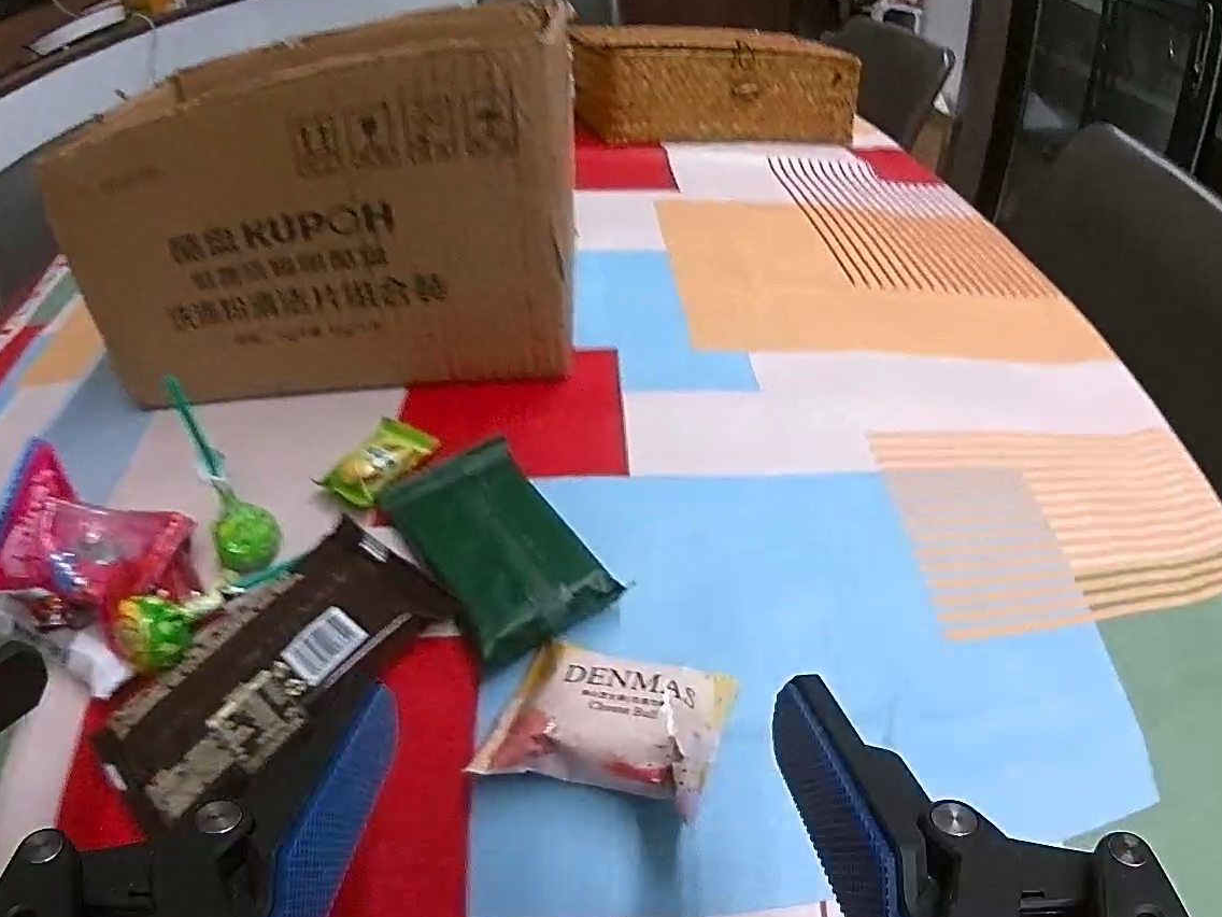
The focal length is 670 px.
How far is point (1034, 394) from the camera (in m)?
0.280
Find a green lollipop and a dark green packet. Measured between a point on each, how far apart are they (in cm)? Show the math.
Green lollipop: at (250, 536), depth ≈ 21.2 cm
Dark green packet: at (495, 541), depth ≈ 21.6 cm
Offset in the image plane ≈ 8.8 cm
Depth offset = 21.6 - 21.2 = 0.4 cm
Straight-line distance = sqrt(offset in the image plane^2 + depth offset^2) = sqrt(8.8^2 + 0.4^2) = 8.8 cm
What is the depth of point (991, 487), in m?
0.239
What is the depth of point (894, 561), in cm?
21.7
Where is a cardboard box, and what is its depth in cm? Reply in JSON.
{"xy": [357, 207], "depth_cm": 21.8}
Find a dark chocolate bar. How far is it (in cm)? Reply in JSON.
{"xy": [201, 731], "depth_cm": 16.5}
